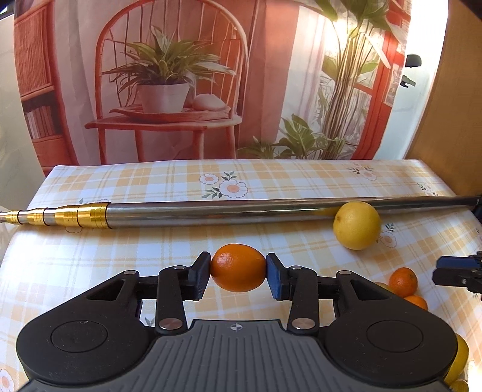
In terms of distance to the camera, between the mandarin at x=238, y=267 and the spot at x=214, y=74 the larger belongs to the spot at x=214, y=74.
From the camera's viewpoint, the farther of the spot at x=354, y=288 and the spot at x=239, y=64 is the spot at x=239, y=64.
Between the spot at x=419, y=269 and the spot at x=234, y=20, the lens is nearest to the spot at x=419, y=269.
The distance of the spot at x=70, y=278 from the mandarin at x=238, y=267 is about 18.2 cm.
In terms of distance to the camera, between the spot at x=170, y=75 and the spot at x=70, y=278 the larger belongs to the spot at x=170, y=75.
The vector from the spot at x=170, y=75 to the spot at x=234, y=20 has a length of 21.1 cm.
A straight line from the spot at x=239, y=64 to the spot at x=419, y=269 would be 56.8 cm long.
